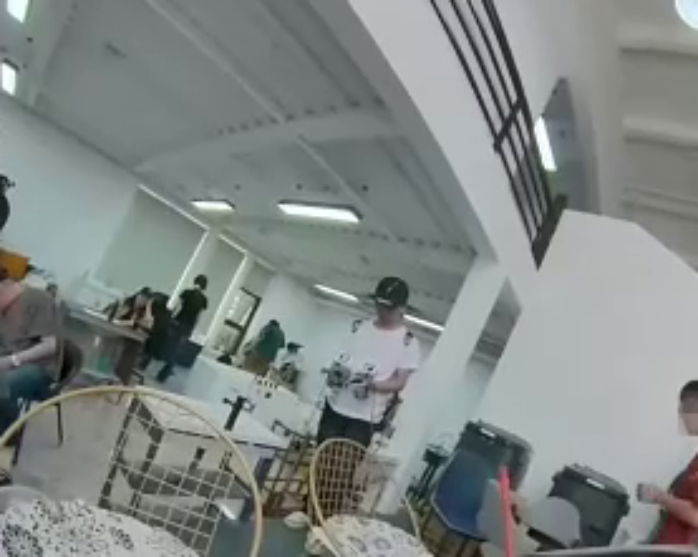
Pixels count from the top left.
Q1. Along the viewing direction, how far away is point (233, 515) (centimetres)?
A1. About 176.8 cm.

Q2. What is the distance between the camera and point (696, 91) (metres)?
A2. About 3.928 m.

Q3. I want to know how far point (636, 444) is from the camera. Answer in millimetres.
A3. About 2562 mm.

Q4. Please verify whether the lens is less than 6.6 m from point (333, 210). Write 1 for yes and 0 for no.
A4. 1

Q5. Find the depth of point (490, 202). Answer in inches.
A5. About 109.1 in.

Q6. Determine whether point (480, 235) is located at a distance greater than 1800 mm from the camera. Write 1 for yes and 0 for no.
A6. 1

